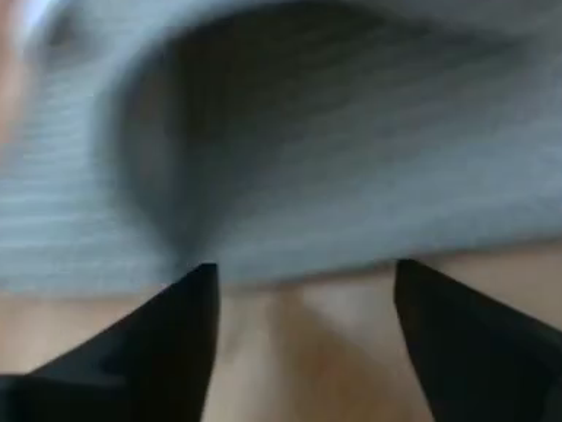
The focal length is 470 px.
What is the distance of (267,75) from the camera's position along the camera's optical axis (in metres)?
0.141

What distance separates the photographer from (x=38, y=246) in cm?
16.1

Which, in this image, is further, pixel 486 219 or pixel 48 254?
pixel 48 254

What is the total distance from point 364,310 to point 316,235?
0.022 meters

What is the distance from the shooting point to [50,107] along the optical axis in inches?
6.90

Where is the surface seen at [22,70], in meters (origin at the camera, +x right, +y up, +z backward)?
(-0.119, 0.064, -0.210)

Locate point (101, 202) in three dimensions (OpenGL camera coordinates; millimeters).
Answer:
(-59, 3, -153)

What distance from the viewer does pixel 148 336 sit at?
0.227 ft

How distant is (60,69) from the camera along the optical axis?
0.579 feet

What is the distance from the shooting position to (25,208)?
168 millimetres

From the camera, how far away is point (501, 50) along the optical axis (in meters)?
0.119

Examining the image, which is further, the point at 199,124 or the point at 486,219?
the point at 199,124

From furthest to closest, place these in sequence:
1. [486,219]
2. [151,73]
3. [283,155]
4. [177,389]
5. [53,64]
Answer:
[53,64]
[151,73]
[283,155]
[486,219]
[177,389]

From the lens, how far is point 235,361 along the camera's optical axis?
0.129 m

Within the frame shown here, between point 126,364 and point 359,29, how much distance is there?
11.1 centimetres

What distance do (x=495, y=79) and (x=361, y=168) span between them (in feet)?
0.128

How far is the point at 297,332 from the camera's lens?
125 mm

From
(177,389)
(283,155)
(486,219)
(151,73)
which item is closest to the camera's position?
(177,389)

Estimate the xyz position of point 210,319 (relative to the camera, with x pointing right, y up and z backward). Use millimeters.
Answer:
(-13, -19, -84)

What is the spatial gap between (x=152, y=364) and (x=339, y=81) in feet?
0.314

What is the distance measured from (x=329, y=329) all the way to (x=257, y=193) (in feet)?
0.136

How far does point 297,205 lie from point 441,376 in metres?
0.060

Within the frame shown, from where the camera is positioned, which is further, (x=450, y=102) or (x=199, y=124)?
(x=199, y=124)
